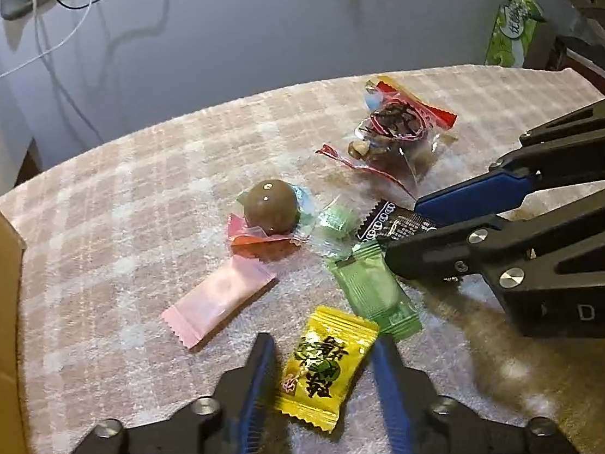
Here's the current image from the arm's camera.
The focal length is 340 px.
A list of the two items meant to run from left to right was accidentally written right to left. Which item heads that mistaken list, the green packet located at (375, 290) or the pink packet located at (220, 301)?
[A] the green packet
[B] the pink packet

A

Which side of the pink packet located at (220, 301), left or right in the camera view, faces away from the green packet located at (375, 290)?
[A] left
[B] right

A

